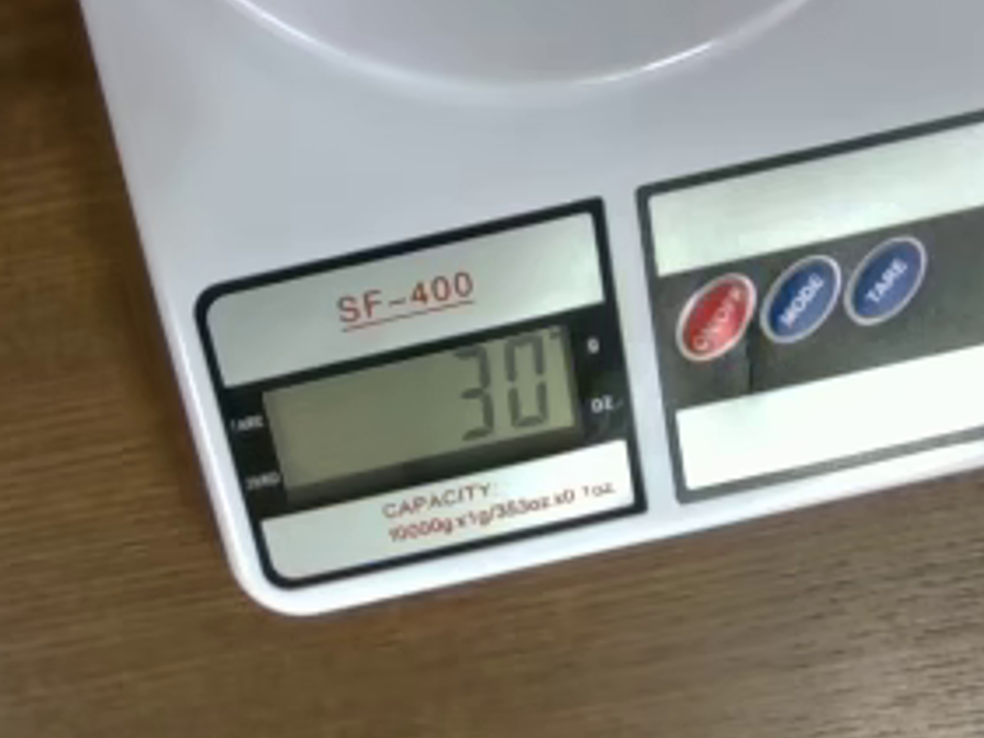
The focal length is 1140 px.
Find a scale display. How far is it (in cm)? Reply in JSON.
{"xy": [467, 400], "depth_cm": 19.4}
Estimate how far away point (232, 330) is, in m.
0.188
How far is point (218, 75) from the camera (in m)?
0.175
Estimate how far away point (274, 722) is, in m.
0.225
